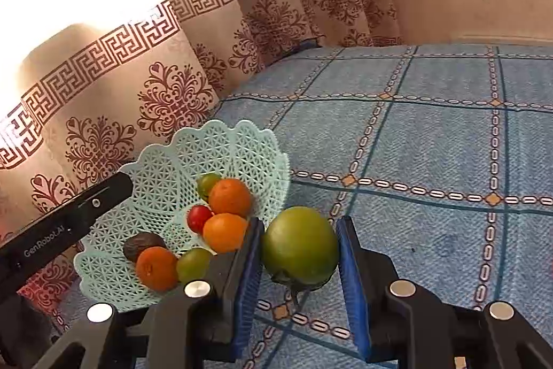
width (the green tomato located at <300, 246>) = 1.1 inches
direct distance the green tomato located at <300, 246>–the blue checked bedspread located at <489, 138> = 9.7 inches
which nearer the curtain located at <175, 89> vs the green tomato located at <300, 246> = the green tomato
